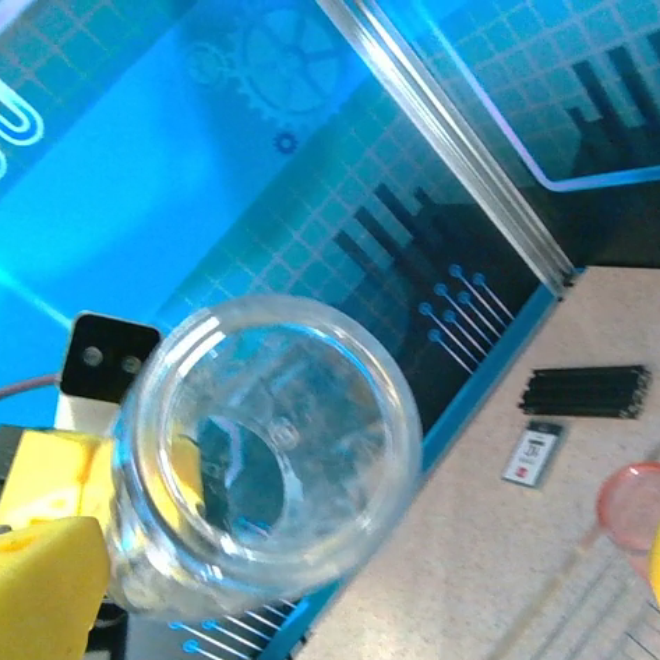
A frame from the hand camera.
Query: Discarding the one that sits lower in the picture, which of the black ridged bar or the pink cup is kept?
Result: the black ridged bar
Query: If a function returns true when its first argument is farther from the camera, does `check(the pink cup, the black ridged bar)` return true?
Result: no
